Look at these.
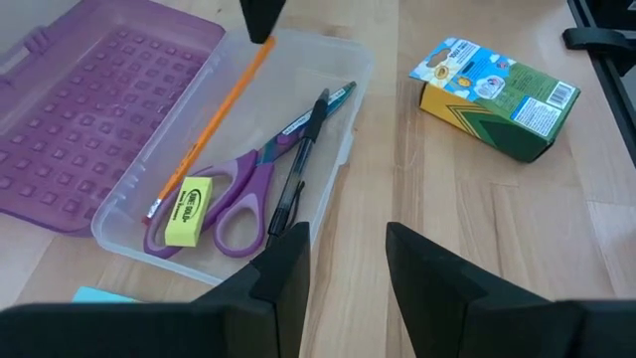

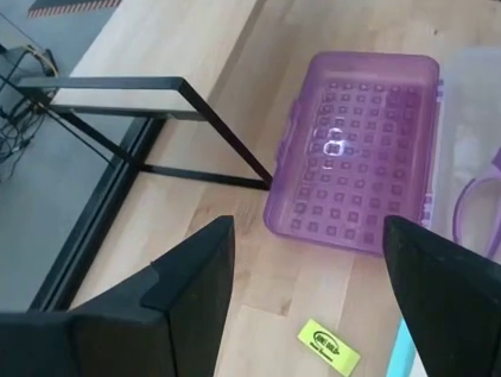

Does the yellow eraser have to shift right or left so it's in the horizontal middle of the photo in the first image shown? Right.
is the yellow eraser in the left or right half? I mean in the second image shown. Right.
